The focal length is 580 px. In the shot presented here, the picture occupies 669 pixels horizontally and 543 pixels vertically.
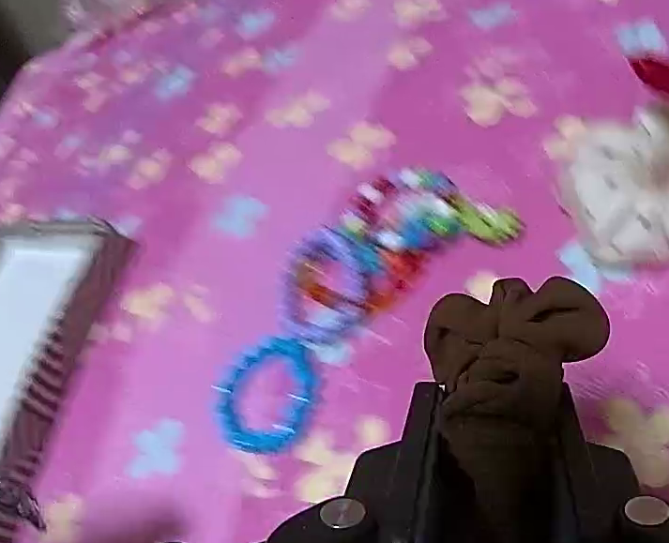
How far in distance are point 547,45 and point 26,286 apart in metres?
0.49

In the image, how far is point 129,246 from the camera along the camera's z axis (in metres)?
0.43

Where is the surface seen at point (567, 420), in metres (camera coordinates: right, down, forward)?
(0.041, 0.028, 0.097)

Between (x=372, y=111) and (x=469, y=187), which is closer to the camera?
(x=469, y=187)

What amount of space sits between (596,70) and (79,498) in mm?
437

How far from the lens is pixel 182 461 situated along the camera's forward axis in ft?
0.99

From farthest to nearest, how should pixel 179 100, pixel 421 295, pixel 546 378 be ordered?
pixel 179 100
pixel 421 295
pixel 546 378

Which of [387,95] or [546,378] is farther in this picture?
[387,95]

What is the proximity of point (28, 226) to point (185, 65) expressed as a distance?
0.26 metres

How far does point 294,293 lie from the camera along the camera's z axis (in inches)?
13.23

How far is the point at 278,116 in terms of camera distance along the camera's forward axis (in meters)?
0.46

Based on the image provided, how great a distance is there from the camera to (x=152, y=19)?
31.50 inches

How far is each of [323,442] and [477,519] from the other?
0.18m

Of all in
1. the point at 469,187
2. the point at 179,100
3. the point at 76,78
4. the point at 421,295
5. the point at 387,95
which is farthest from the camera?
the point at 76,78

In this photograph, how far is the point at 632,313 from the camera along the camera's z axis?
0.784 ft

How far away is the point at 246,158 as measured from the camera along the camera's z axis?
0.44m

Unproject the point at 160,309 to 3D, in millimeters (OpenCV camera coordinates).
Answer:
(-119, 25, 381)

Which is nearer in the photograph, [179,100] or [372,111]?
[372,111]

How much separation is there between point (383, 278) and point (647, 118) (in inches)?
6.58

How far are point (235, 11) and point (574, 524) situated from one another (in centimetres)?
70.3

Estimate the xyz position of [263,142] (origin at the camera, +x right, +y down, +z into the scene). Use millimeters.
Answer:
(-58, -100, 446)

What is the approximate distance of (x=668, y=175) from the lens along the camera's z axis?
0.23 metres

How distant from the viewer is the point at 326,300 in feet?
1.06
